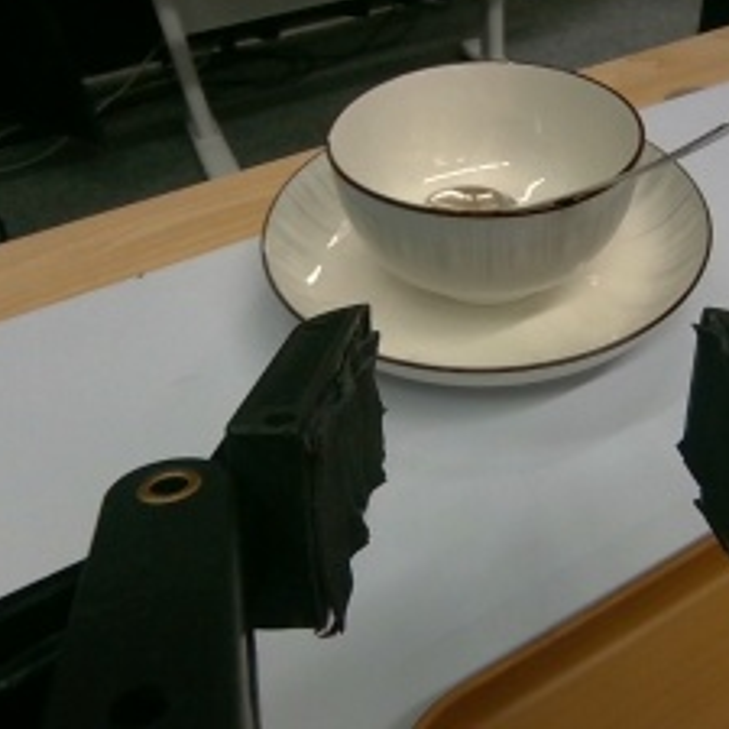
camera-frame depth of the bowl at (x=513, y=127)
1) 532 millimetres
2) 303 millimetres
2)

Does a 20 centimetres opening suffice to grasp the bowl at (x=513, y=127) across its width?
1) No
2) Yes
2)

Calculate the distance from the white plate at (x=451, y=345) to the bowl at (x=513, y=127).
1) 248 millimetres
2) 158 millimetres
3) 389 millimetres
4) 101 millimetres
4)

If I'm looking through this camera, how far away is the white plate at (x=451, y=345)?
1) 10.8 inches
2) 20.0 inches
1)

